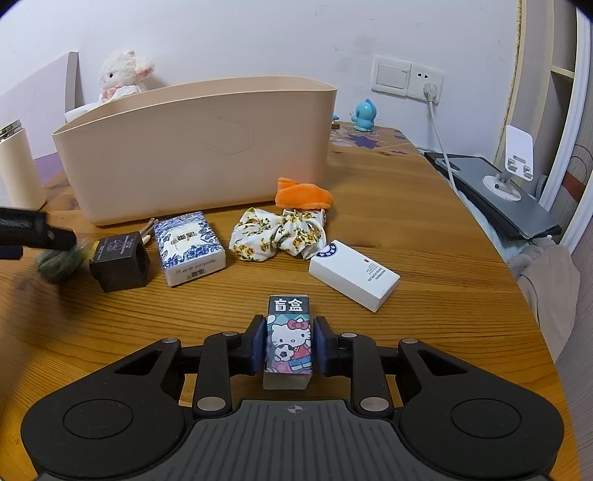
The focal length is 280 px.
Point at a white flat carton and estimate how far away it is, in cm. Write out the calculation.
Position in the image: (354, 274)
Edge pixels: (316, 253), (389, 295)
Apparent span = √((389 − 316)² + (295 − 253)²) = 84 px
Actual span ≈ 5.9 cm
Depth = focal length × actual span ÷ apparent span = 280 × 5.9 ÷ 84 = 19.7 cm
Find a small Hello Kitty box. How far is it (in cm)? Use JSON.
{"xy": [289, 340], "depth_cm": 12.0}
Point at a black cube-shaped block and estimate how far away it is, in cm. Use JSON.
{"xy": [119, 263], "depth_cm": 16.5}
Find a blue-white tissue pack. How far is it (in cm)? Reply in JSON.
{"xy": [189, 248], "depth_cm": 18.6}
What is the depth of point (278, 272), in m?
0.204
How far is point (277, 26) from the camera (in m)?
0.426
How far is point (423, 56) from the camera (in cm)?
44.5
